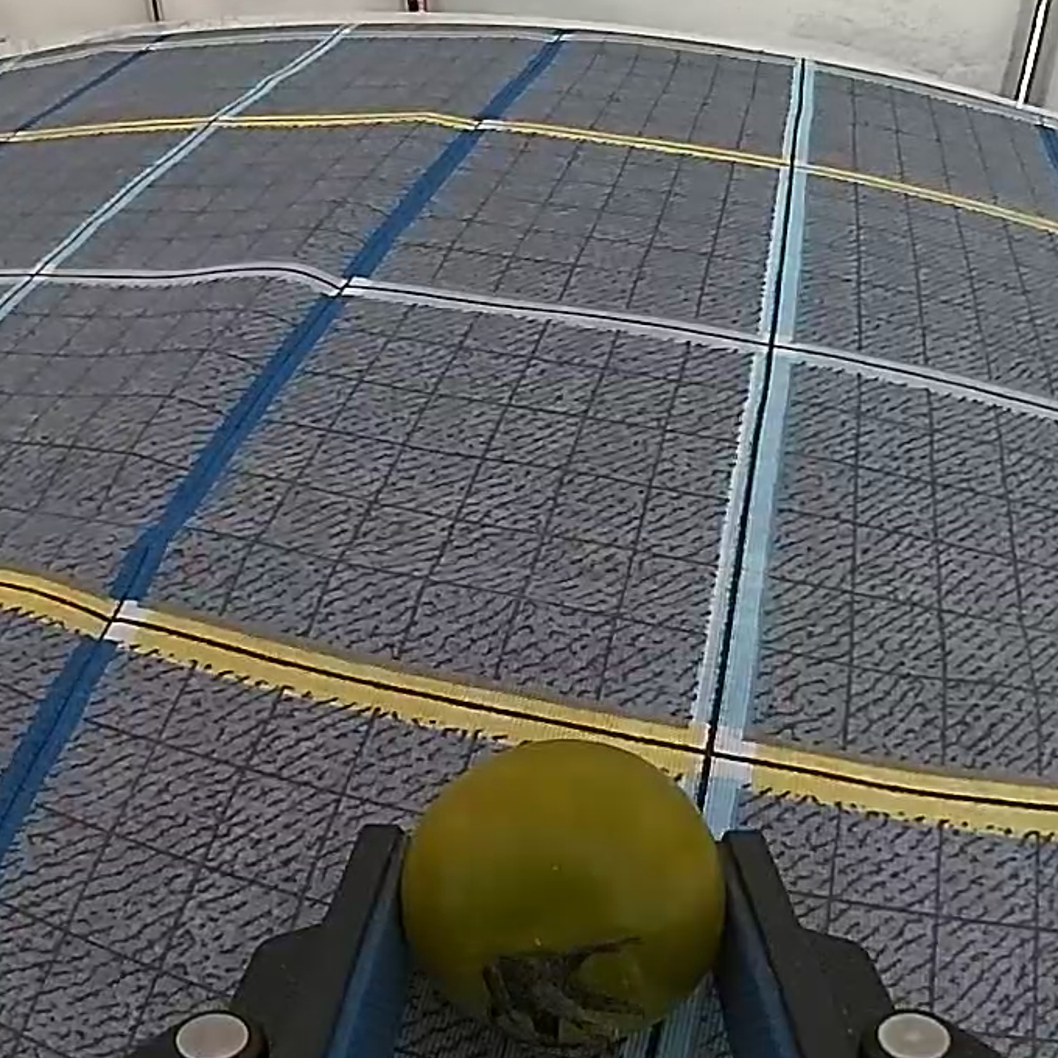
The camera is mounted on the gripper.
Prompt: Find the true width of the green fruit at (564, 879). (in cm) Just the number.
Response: 3.6

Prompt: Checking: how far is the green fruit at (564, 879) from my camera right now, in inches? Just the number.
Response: 3.8

